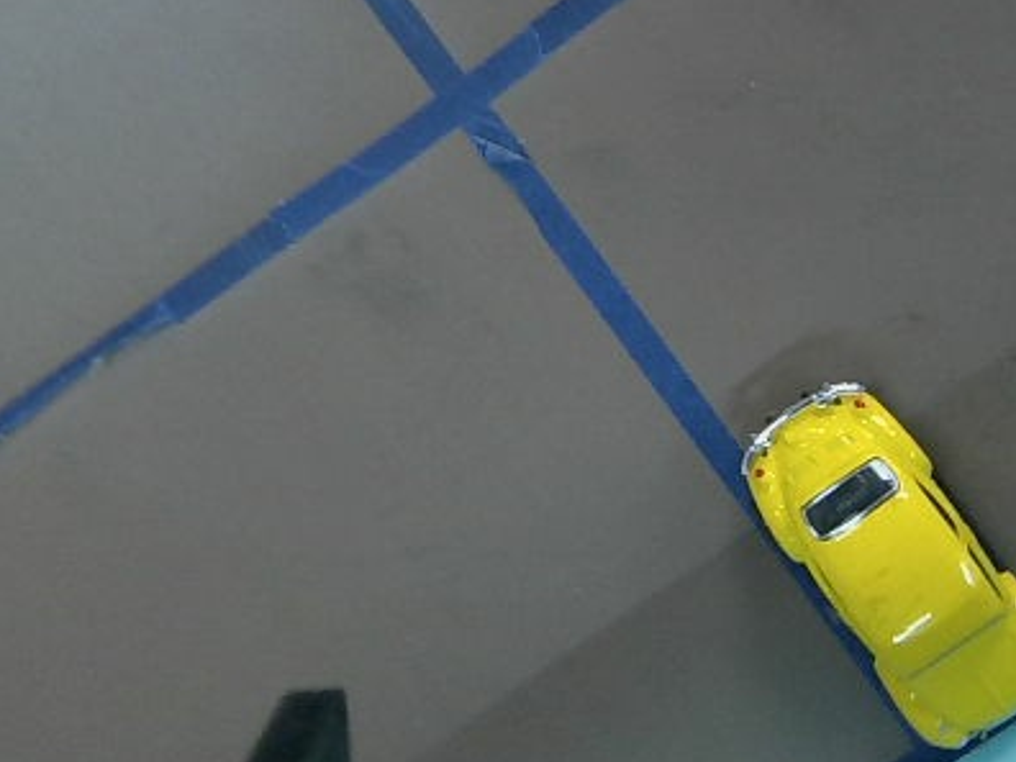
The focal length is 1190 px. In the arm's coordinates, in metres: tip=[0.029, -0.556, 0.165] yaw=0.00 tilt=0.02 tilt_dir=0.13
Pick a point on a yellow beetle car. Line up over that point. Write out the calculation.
Yellow beetle car: pixel (853, 504)
Spot straight below the gripper: (644, 414)
Offset right in the picture ≈ 0.052 m
Offset up in the picture ≈ -0.018 m
Picture right, in the arm's axes = (cos(yaw), sin(yaw)) = (cos(0.00), sin(0.00)) = (1.000, 0.000)
Picture up, in the arm's axes = (-sin(yaw), cos(yaw)) = (0.000, 1.000)
Move = offset right × picture right + offset up × picture up = 0.052 × (1.000, 0.000) + (-0.018) × (0.000, 1.000) = (0.052, -0.018) m
Goal = tip + move = (0.029, -0.556) + (0.052, -0.018) = (0.081, -0.574) m
Length of the move = √(0.052² + (-0.018)²) = 0.055 m
Lined up before moving (within 0.02 m)? 0.055 ≥ 0.02, so no
